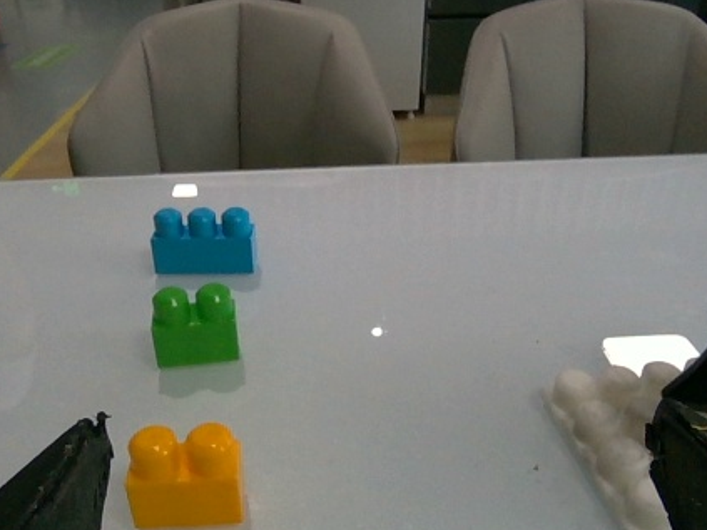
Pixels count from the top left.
(1) How far into the scene is the yellow block, counting from the camera?
Solution: 14.5 in.
(2) Ignore everything else; how wide is the yellow block?
Solution: 2.5 in.
